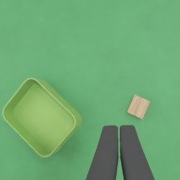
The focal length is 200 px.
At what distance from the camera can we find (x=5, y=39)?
0.431m

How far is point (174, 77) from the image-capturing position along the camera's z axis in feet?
1.074

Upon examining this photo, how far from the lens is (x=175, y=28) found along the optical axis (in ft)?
1.090

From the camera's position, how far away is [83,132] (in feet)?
1.215

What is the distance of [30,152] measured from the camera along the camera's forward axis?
1.314ft

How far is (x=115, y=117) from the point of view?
35.4 cm

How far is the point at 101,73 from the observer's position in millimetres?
367
